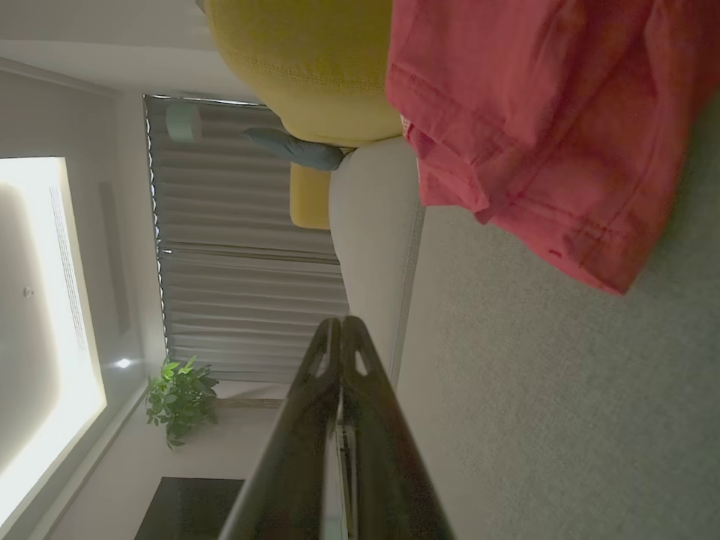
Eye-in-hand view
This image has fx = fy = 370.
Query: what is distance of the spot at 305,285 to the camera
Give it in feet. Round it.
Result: About 13 feet.
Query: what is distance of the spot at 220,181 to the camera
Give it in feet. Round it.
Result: About 12 feet.
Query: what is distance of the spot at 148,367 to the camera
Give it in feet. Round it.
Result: About 13 feet.
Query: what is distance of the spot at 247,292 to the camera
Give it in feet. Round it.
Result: About 13 feet.
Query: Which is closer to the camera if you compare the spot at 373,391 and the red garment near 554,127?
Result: The spot at 373,391.
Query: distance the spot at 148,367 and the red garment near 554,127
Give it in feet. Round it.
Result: About 16 feet.
